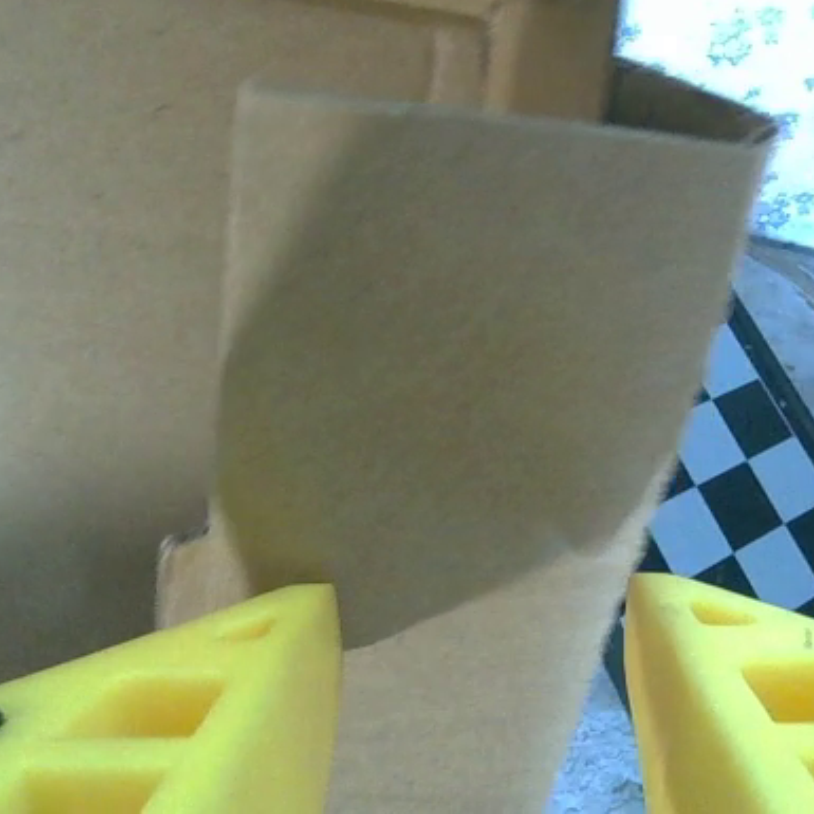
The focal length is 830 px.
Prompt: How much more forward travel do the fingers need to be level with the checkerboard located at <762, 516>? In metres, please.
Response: 0.295 m more.

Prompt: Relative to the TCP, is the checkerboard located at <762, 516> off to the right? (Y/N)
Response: Y

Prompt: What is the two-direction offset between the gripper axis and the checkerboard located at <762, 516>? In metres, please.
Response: Move the gripper 0.159 m right and 0.229 m down.

